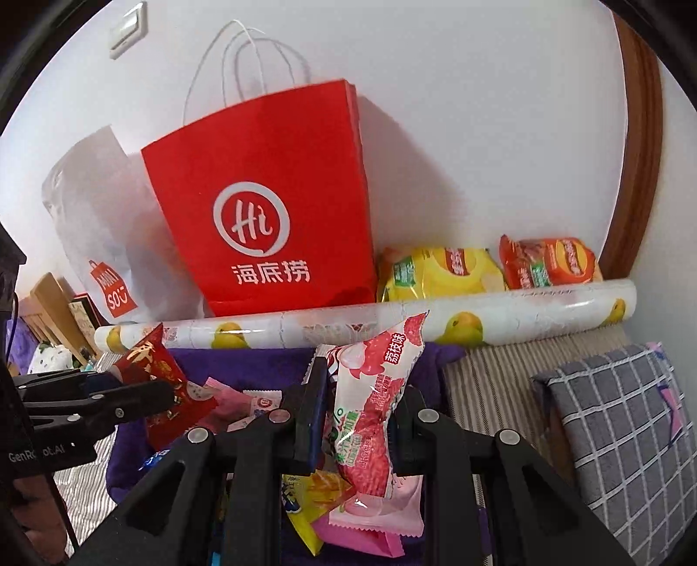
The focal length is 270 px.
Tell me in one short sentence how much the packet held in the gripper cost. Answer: I can't tell the packet's price from the photo.
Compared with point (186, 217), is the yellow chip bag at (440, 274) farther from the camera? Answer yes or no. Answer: yes
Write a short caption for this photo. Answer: Gripper holding a snack packet near shopping bags
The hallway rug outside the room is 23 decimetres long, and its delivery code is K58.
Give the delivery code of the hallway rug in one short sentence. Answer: The hallway rug's delivery code is K58.
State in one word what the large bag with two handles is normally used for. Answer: Carrying
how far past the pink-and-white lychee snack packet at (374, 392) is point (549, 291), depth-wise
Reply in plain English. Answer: About 159 millimeters.
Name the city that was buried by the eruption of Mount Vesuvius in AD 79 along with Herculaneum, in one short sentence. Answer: Pompeii was buried along with Herculaneum.
